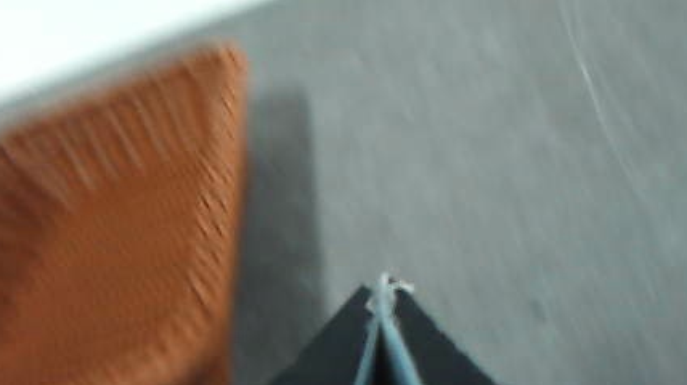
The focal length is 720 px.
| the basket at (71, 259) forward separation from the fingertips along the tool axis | 28.6 cm |
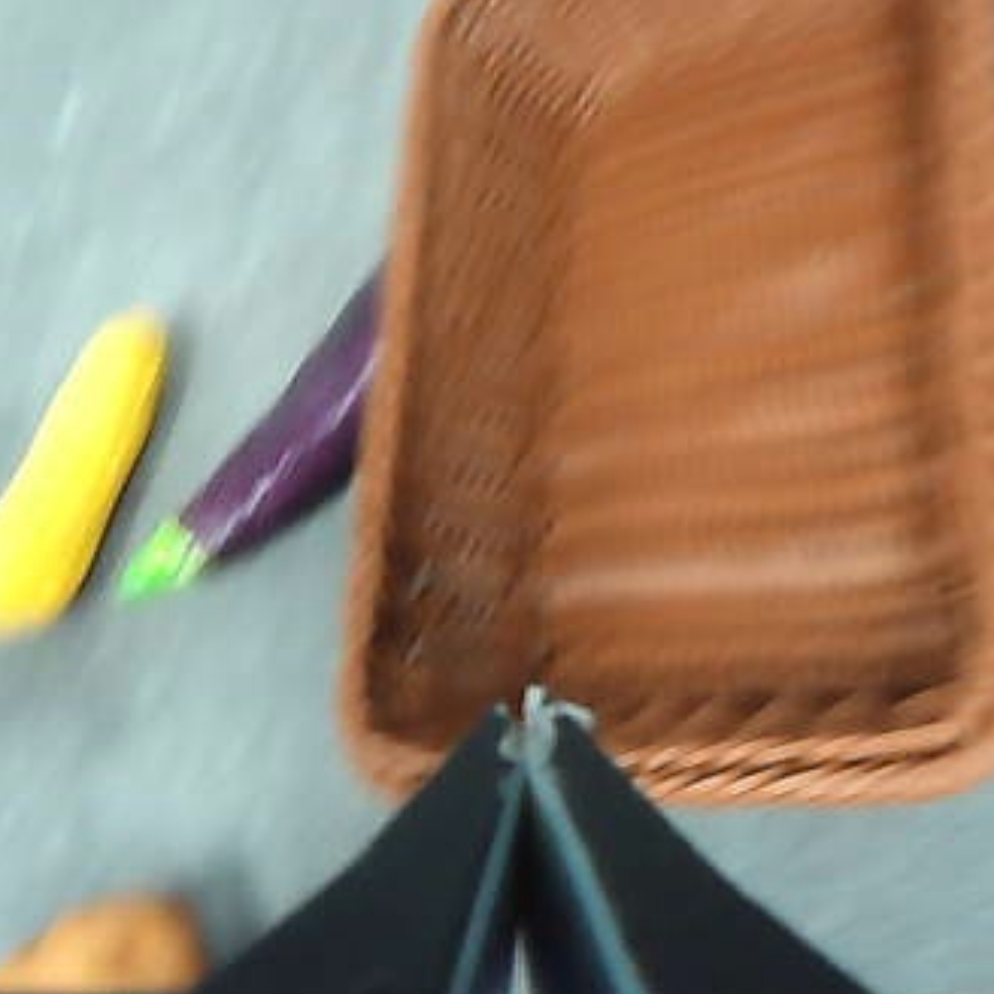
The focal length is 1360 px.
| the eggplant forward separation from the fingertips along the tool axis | 35.0 cm |
